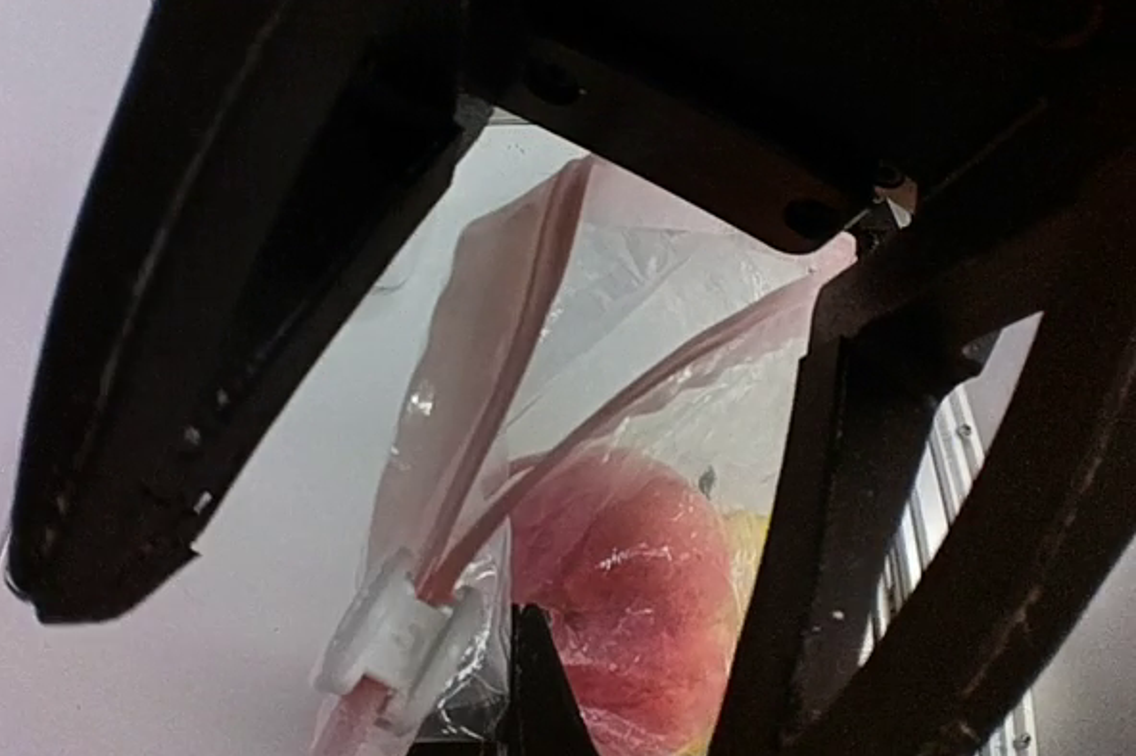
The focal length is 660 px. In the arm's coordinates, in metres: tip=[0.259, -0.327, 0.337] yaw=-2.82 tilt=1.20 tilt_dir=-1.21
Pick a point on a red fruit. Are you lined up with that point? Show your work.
Red fruit: at (638, 599)
Spot straight below the gripper: (567, 753)
Gap right in the image ≈ 0.024 m
Gap up in the image ≈ 0.011 m
Image right, in the arm's axes = (cos(yaw), sin(yaw)) = (cos(-2.82), sin(-2.82)) = (-0.949, -0.316)
Image up, in the arm's axes = (-sin(yaw), cos(yaw)) = (0.316, -0.949)
Move = gap right × image right + gap up × image up = 0.024 × (-0.949, -0.316) + 0.011 × (0.316, -0.949) = (-0.019, -0.018) m
New position = tip + move = (0.259, -0.327) + (-0.019, -0.018) = (0.240, -0.345) m
Distance to move = √((-0.019)² + (-0.018)²) = 0.026 m
Lined up (within 0.02 m)? 0.026 ≥ 0.02, so no
